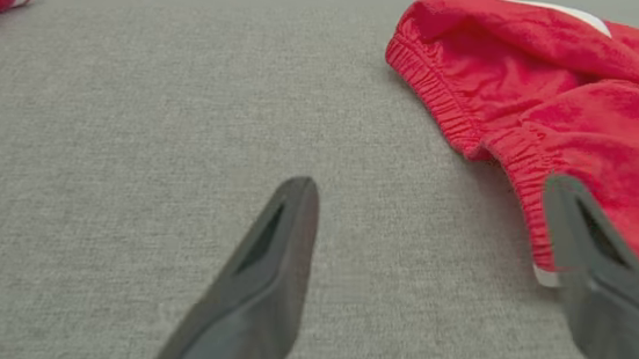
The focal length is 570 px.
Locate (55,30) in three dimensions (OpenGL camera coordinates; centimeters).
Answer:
(-14.8, 8.6, -35.3)

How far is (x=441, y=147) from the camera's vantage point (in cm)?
26.4

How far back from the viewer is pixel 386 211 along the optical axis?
0.767ft

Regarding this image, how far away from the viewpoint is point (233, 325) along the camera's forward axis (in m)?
0.081

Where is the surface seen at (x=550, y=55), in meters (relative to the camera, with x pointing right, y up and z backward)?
(0.115, 0.063, -0.273)

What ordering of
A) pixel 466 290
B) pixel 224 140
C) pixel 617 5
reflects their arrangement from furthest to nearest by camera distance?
pixel 617 5 > pixel 224 140 > pixel 466 290

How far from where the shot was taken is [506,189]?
0.242 meters

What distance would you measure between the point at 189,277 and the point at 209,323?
5.32 inches

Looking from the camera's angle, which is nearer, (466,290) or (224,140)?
(466,290)

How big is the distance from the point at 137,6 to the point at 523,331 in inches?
12.51

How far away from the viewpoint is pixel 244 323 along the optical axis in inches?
3.20

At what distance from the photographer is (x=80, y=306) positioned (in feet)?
0.671

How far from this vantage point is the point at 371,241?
8.76 inches

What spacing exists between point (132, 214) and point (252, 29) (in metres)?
0.168

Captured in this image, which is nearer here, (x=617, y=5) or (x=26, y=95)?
(x=26, y=95)

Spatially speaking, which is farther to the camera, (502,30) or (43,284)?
(502,30)

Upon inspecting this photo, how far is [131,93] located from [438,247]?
0.168 m

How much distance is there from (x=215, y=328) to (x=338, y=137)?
196 mm

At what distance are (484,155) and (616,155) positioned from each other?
5.5cm

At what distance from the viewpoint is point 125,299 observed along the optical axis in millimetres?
206

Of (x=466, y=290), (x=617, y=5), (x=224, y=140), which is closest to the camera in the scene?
(x=466, y=290)

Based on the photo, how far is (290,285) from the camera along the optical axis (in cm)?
9.1

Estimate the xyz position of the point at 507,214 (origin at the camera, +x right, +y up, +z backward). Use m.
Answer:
(0.077, -0.015, -0.232)
